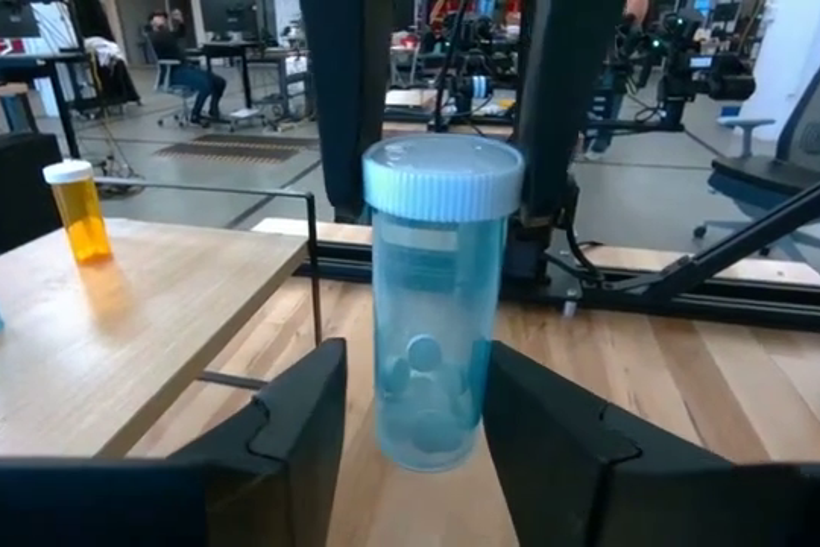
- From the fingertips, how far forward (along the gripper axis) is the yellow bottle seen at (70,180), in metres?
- Approx. 0.201 m
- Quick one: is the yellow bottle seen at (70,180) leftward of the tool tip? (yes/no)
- Yes
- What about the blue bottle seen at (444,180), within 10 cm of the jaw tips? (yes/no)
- Yes
